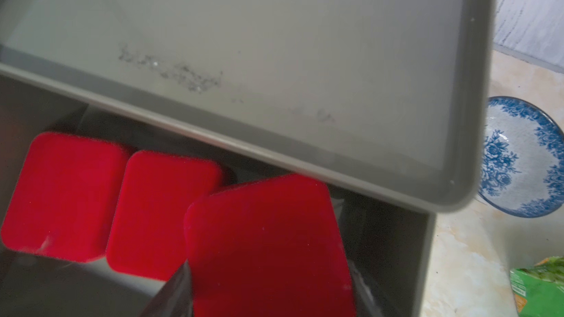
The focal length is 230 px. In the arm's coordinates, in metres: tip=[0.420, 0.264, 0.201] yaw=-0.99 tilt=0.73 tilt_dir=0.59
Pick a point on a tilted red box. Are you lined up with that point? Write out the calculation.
Tilted red box: pixel (266, 236)
Going straight down, the gripper lands at: (272, 265)
Gap right in the picture ≈ -0.002 m
Gap up in the picture ≈ 0.013 m
Picture right, in the arm's axes = (cos(yaw), sin(yaw)) = (cos(-0.99), sin(-0.99)) = (0.549, -0.836)
Picture up, in the arm's axes = (-sin(yaw), cos(yaw)) = (0.836, 0.549)
Move = gap right × picture right + gap up × picture up = -0.002 × (0.549, -0.836) + 0.013 × (0.836, 0.549) = (0.010, 0.009) m
Goal = tip + move = (0.420, 0.264) + (0.010, 0.009) = (0.430, 0.273) m
Length of the move = √(0.010² + 0.009²) = 0.013 m
Lined up (within 0.02 m)? 0.013 < 0.02, so yes
